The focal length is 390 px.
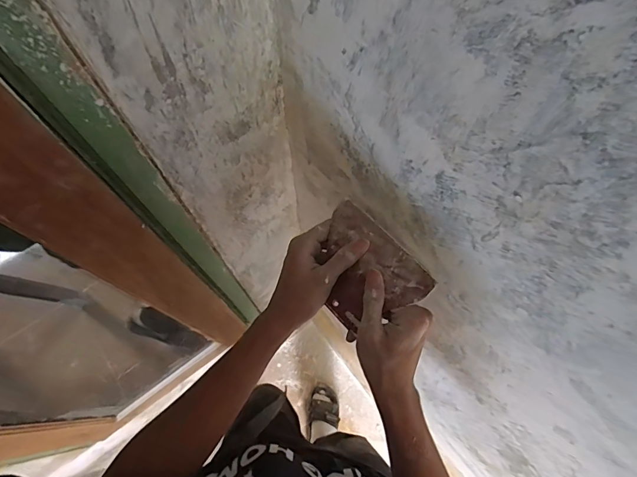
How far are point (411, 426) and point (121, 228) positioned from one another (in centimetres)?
33.2

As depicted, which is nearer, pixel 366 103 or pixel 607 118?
pixel 607 118

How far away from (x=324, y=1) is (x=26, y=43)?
0.174 metres

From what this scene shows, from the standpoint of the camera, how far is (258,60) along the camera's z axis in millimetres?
332

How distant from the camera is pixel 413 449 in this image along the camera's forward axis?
359 mm

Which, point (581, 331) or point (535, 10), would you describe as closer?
point (535, 10)

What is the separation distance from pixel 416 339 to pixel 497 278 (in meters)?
0.110

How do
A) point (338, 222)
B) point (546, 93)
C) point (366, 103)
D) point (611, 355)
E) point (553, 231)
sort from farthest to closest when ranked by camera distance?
point (338, 222)
point (366, 103)
point (611, 355)
point (553, 231)
point (546, 93)

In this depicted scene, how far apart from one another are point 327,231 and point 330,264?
38mm

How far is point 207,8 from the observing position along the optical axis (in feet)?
0.879

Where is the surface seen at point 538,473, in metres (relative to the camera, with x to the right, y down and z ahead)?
(0.249, 0.266, 0.436)

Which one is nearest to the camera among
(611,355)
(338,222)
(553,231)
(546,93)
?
(546,93)

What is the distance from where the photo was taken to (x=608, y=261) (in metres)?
0.184

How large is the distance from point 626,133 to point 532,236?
0.082 meters

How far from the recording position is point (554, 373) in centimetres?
28.2

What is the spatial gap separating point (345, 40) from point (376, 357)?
0.874ft

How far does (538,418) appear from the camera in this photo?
354mm

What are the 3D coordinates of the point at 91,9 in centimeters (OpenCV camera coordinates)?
(-13.1, -13.2, 22.1)

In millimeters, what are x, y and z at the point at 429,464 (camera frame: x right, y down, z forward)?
(103, 211, 359)

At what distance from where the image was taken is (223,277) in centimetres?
65.5

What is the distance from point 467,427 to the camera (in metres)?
0.563

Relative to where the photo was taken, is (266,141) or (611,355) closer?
(611,355)

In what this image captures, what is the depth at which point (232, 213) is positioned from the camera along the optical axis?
1.634 feet
